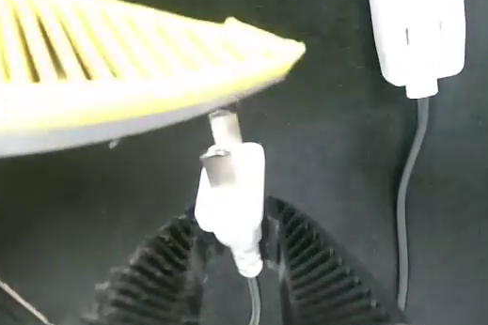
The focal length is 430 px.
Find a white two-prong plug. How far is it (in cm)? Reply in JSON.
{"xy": [229, 191], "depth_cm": 11.5}
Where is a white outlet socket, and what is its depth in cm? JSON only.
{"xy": [416, 9], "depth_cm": 15.5}
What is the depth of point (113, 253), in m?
0.220
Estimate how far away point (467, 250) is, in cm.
21.8
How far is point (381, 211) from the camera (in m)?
0.211
